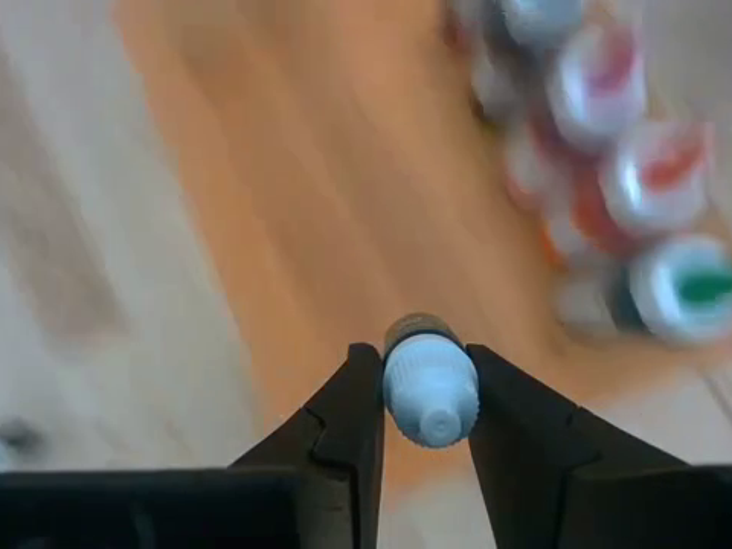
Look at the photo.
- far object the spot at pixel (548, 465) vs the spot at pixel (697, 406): the spot at pixel (697, 406)
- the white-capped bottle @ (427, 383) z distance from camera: 0.083m
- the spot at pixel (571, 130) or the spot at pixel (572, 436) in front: the spot at pixel (572, 436)
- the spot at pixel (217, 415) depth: 0.253m
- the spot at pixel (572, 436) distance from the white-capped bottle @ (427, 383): 0.025m
